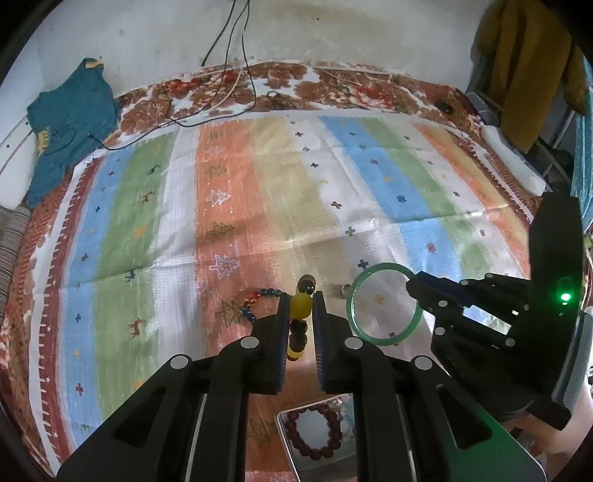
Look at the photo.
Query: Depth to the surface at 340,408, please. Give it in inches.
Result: 8.3in
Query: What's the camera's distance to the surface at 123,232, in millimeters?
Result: 305mm
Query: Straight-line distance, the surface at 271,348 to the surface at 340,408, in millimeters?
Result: 209mm
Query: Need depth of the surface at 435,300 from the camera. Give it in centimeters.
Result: 15.1cm
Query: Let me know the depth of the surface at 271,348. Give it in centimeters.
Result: 7.7cm
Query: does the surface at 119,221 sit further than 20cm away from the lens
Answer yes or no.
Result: yes
